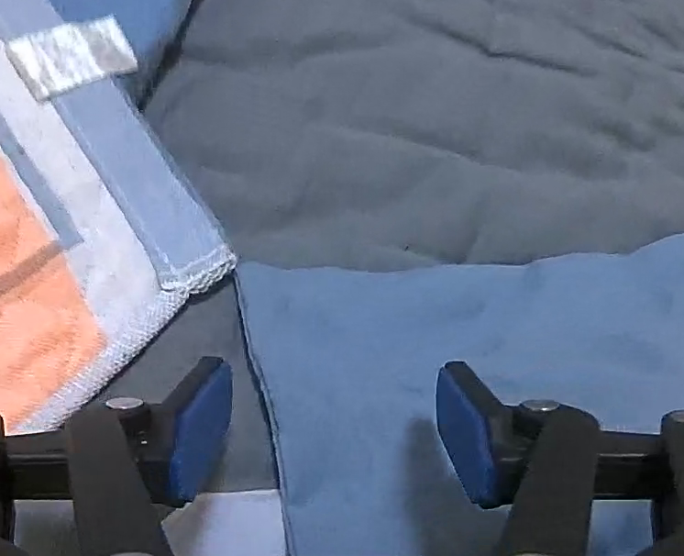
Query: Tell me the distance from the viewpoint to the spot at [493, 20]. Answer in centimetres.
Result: 31.5 cm
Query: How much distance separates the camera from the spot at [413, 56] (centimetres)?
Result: 28.3 cm
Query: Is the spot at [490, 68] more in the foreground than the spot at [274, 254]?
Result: no
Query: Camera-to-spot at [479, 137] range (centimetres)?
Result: 26.4 cm
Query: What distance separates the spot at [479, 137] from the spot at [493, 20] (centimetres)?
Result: 8.9 cm
